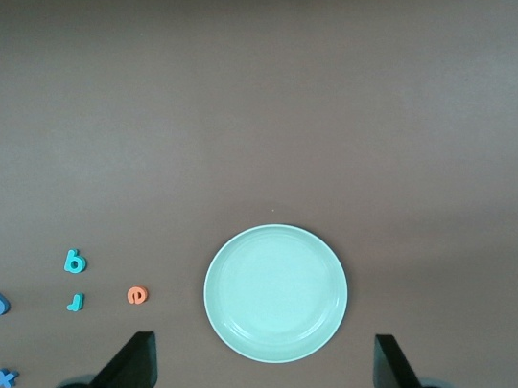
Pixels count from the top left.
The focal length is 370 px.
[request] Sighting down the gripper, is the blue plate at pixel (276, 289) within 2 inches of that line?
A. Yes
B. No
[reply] B.
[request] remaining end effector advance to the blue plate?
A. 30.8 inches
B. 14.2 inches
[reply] B.
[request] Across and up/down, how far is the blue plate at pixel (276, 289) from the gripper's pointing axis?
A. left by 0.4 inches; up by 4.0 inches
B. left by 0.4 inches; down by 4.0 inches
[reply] B.
